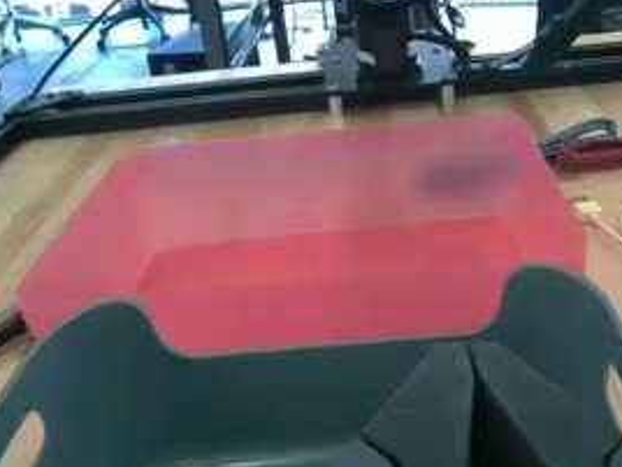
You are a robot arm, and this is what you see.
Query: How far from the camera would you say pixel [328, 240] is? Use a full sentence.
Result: The depth of pixel [328, 240] is 503 millimeters.
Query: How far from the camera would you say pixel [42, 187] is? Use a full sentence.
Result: The depth of pixel [42, 187] is 669 millimeters.
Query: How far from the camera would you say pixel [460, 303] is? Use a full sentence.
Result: The depth of pixel [460, 303] is 317 millimeters.
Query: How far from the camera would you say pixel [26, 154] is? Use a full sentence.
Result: The depth of pixel [26, 154] is 751 millimeters.
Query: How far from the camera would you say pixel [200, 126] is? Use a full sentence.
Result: The depth of pixel [200, 126] is 757 millimeters.
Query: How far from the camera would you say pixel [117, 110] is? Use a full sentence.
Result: The depth of pixel [117, 110] is 786 millimeters.
